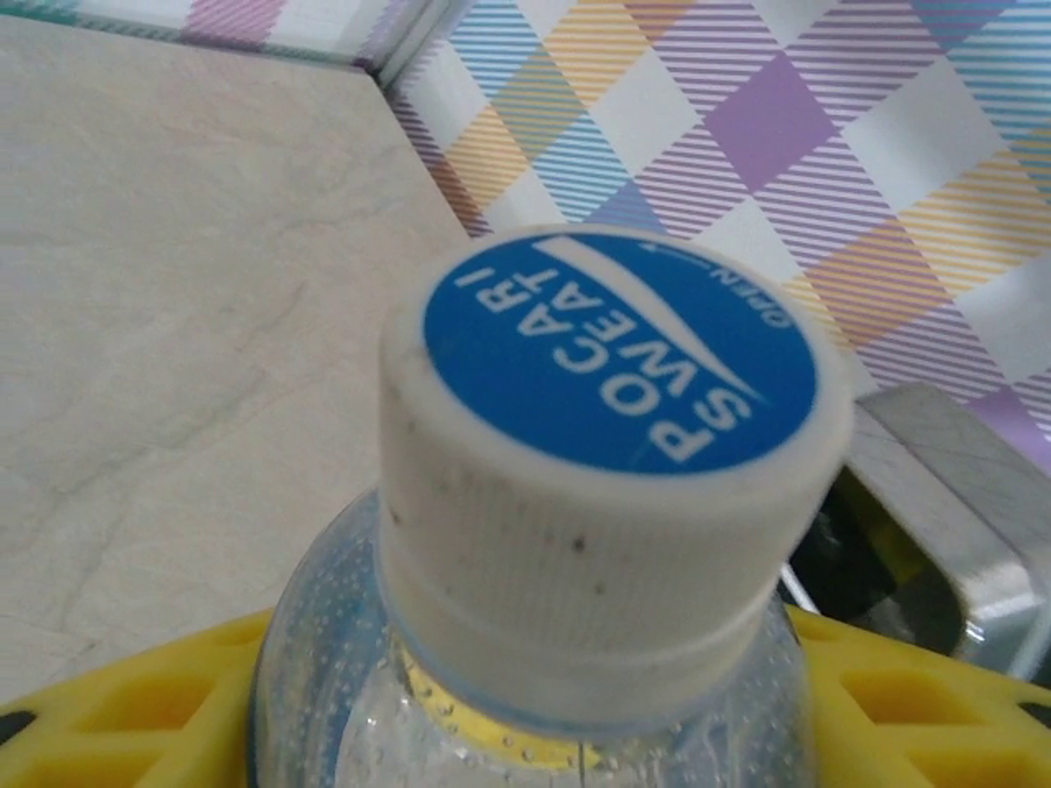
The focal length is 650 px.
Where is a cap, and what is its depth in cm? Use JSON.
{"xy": [616, 352], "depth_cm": 5.7}
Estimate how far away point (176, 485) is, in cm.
38.3
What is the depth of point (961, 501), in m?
0.085
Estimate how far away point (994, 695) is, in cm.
6.5
